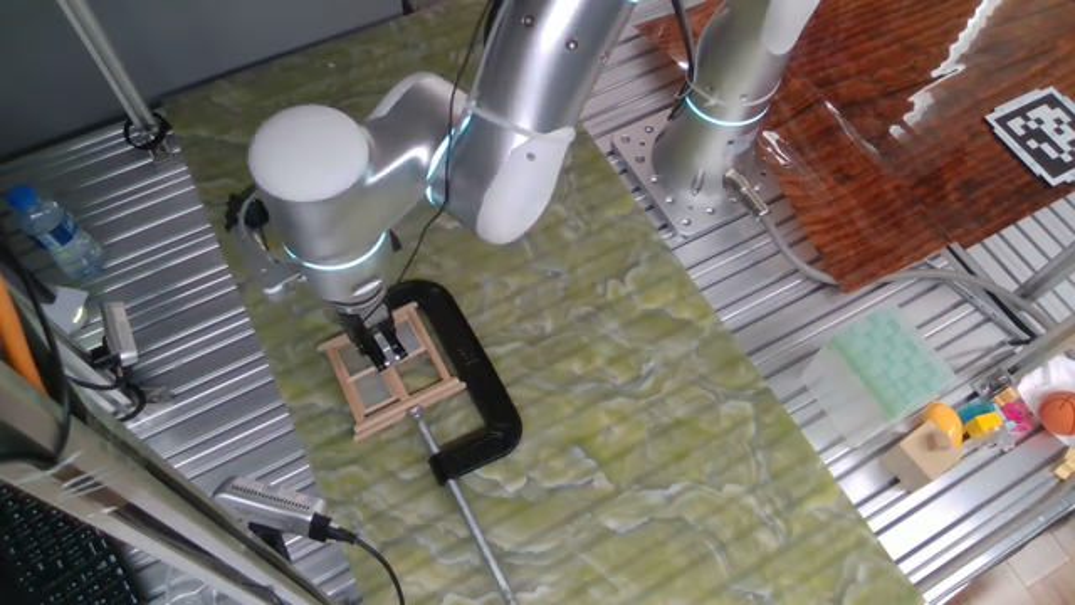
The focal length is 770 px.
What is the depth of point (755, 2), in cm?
90.1
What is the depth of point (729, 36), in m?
0.971
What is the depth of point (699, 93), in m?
1.069
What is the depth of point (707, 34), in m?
1.015
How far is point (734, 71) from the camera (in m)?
1.002
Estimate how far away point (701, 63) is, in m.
1.037
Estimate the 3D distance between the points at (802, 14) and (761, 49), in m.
0.062
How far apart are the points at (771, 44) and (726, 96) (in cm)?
10.3
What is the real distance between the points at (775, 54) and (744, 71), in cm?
4.2
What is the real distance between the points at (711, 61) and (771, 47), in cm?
8.4
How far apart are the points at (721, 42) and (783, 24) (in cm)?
9.4
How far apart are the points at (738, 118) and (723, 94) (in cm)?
4.9
